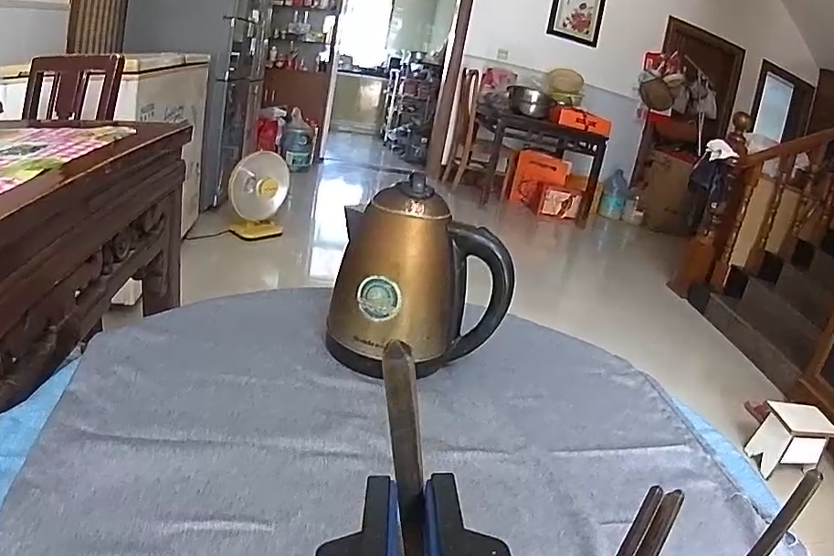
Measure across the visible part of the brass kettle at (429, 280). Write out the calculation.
Actual size ≈ 20.2 cm
Opposite edges: (341, 265), (513, 295)
Apparent size = √((513 − 341)² + (295 − 265)²) = 175 px
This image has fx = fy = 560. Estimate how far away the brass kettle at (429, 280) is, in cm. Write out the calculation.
Depth = focal length × actual size / apparent size = 560 × 20.2 / 175 = 64.6 cm
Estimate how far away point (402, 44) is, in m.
4.297
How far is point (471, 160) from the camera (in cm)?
440.6
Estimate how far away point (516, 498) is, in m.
0.515
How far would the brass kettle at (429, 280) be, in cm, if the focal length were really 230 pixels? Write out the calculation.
Depth = focal length × actual size / apparent size = 230 × 20.2 / 175 = 26.5 cm
